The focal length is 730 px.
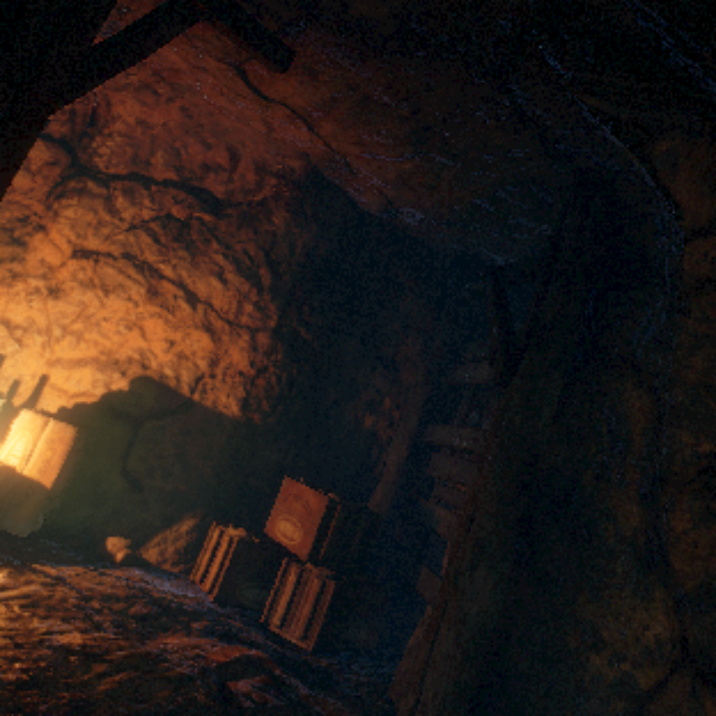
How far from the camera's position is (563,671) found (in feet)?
18.4

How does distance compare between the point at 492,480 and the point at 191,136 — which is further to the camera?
the point at 191,136

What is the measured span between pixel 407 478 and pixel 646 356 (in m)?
4.20

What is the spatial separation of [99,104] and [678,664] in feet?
24.6

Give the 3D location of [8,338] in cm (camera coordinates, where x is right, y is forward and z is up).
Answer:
(-382, 879, 30)

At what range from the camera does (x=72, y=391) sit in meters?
8.95

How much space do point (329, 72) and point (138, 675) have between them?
14.3ft

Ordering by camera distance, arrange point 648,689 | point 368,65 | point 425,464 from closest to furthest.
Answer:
point 648,689 < point 368,65 < point 425,464

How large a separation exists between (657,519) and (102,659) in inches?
142

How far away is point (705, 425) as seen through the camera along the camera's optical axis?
4.25 meters

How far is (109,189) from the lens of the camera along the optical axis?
8.58 metres

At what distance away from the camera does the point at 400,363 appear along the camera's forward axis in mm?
9580

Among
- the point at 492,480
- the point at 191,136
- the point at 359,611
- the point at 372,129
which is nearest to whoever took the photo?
the point at 492,480

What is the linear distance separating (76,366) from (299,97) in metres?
4.36

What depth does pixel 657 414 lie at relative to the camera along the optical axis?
5.07 meters

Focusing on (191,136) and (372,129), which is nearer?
(372,129)

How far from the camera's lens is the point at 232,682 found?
554cm

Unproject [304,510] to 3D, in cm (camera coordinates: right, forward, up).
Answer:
(-49, 785, -144)

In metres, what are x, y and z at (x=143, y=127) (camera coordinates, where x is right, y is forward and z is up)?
(-2.37, 8.17, 2.58)

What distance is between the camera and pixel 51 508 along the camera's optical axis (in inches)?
327

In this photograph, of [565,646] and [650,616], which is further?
[565,646]

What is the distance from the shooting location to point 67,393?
895 centimetres

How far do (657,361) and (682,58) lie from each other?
90.8 inches
